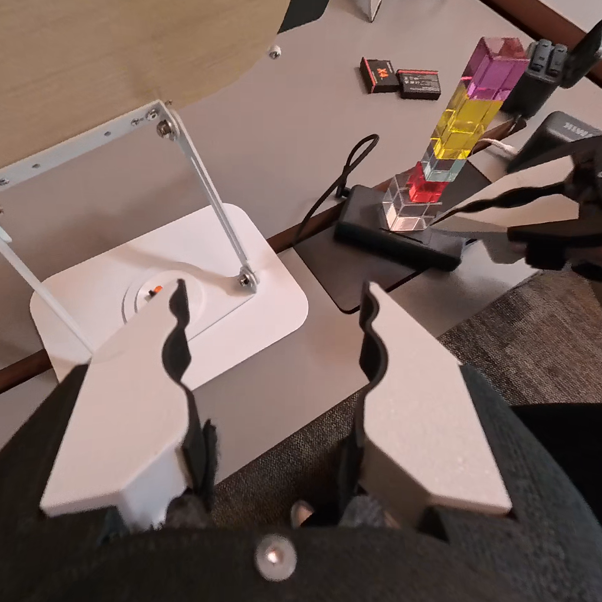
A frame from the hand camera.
Q1. distance from the dark charger seen at (539, 83) to the black box seen at (394, 241) (centimeters)? Number only.
A1. 30

Q2. distance camera the black box seen at (394, 241)
[centimeters] Number only.
A2. 37

Q3. What's the range from the camera to the dark charger seen at (539, 83) (centimeters)? Number only.
A3. 46

Q4. Camera-to-wooden panel seen at (66, 15) range (centimeters)? Number only.
A4. 15

Q5. Now find how far the spot at pixel (8, 585) is from the wooden panel seen at (66, 15). [centimeters] Number only.
A5. 21

Q6. Is the spot at pixel (379, 118) or the spot at pixel (48, 320) the nearer one?
A6. spot at pixel (48, 320)

